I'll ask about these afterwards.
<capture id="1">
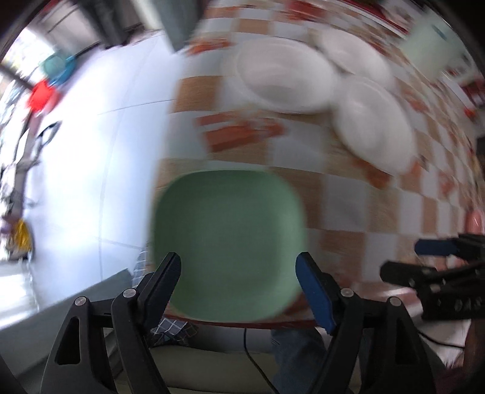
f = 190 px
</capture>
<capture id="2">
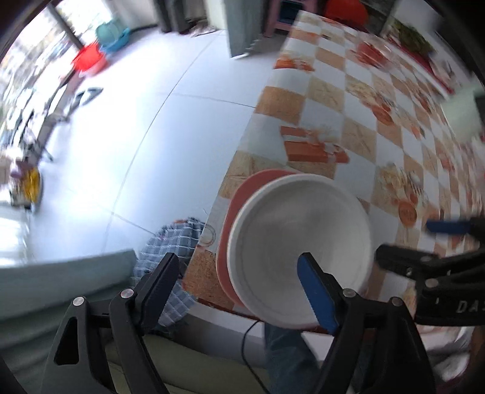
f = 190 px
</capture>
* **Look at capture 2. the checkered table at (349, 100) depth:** 23.9 cm.
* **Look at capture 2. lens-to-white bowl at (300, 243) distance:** 18.0 cm.
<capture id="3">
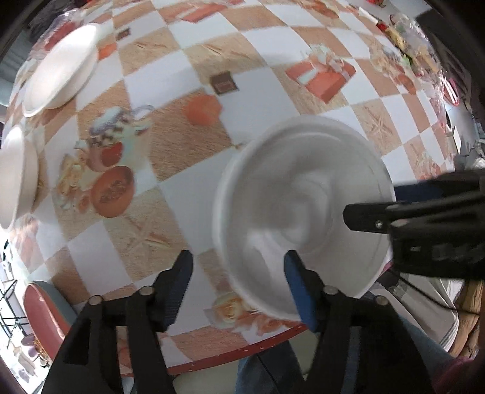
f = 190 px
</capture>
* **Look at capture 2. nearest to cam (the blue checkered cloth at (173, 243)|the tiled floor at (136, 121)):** The blue checkered cloth.
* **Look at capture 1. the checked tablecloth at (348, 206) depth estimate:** 21.1 cm.
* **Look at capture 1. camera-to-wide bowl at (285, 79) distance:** 22.5 cm.
